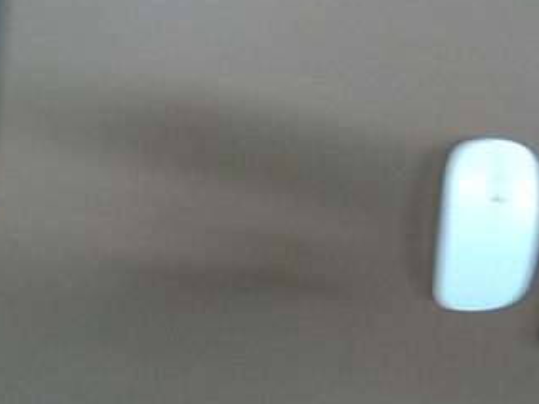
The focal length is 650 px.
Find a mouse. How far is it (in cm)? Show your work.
Position in the image: (489, 237)
Opposite edges: (481, 309), (498, 139)
Apparent span = sqrt((498 - 481)**2 + (309 - 139)**2) = 171 px
Real span ~ 11.2 cm
Depth = focal length * real span / apparent span = 650 * 11.2 / 171 = 42.6 cm
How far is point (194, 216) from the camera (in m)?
0.396
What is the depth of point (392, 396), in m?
0.449
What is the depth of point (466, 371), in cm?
44.9
